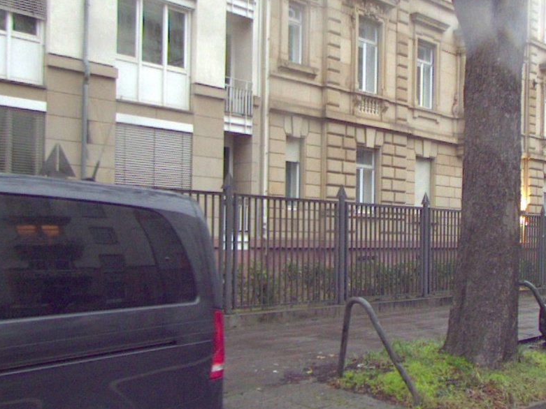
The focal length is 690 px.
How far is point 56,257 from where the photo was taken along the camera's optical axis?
317cm

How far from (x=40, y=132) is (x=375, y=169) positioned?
11.0m

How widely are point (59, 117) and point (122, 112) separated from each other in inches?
58.6

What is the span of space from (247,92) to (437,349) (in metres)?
12.0

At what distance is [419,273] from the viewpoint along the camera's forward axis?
47.7 ft

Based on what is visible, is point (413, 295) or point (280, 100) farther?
point (280, 100)

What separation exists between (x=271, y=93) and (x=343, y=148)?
119 inches

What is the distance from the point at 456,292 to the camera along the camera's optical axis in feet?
24.0

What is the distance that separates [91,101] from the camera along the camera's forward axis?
15.3m

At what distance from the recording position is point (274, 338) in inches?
360

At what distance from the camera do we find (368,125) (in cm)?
2139

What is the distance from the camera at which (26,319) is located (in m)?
2.99

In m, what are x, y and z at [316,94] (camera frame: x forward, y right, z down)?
(20.12, 1.26, -3.04)

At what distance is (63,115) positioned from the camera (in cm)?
1487

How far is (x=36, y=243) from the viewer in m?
3.09

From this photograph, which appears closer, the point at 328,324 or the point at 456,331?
the point at 456,331

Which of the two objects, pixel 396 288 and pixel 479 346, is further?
pixel 396 288

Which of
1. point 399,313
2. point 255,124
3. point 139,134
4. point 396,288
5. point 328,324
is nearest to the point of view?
point 328,324

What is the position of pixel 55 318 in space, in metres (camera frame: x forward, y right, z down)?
(3.10, -0.97, 0.49)

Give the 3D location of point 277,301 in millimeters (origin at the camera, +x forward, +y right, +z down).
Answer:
(10983, 85, 1498)

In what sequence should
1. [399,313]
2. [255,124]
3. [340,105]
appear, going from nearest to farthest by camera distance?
1. [399,313]
2. [255,124]
3. [340,105]

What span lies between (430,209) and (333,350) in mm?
6224

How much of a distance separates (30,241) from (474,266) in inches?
203
